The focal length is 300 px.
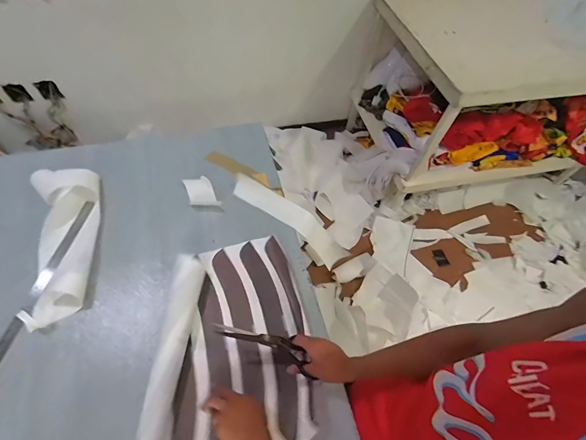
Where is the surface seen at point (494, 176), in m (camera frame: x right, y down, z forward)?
(1.064, -0.230, 1.591)

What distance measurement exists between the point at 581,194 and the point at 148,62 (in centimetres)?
267.3

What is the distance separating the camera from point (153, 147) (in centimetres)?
101.7

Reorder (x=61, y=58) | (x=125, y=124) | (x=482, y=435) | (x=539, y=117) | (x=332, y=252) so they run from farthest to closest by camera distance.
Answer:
(x=125, y=124) → (x=61, y=58) → (x=539, y=117) → (x=332, y=252) → (x=482, y=435)

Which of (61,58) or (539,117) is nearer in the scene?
(539,117)

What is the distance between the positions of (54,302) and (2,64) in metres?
1.400

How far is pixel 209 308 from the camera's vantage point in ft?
2.410

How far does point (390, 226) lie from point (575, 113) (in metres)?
0.980

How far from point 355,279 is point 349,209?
0.428m

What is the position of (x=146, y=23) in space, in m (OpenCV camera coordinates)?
(-0.752, -1.008, 1.550)

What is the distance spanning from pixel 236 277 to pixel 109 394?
0.367 metres

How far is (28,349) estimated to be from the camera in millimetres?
662

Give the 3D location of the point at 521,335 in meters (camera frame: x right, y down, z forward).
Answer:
(0.273, 0.138, 0.360)

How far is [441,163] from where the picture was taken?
4.882 feet

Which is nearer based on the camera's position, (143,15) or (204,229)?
(204,229)

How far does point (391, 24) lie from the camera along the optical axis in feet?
4.544

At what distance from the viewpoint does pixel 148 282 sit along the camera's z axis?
2.463 ft

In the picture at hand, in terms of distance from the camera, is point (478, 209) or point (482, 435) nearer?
point (482, 435)

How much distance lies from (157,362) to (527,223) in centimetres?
201.4

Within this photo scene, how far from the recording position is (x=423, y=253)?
1.608 meters

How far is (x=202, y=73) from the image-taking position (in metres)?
1.773

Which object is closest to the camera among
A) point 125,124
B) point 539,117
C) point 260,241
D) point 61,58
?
point 260,241

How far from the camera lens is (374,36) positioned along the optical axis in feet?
5.059
